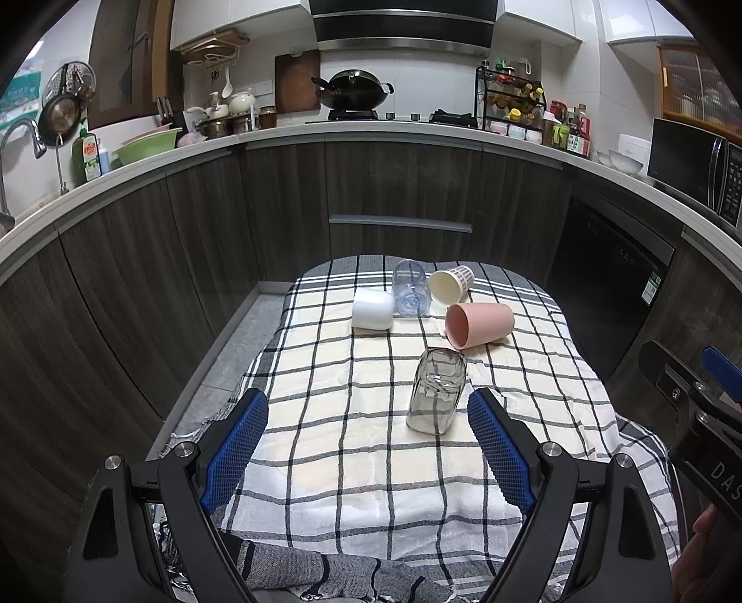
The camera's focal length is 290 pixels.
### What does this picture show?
It shows a kitchen with dark wood-grain cabinets and a cloth-covered surface holding several cups, with black and blue gripper fingers in the foreground.

### Quick one: is the white cup at column 372, row 308 under 0.084 metres wide?
yes

### what is distance of the pink cup at column 480, row 324 to the camera
A rough figure will do. Reply in plain English.
Estimated at 0.41 metres.

### What distance is the white cup at column 372, row 308 from the camera at? A rough figure will do. Reply in plain English.
The depth is 0.44 metres.

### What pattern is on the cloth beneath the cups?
It has a checked pattern of dark lines on a pale background.

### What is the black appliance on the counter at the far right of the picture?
It is a microwave oven.

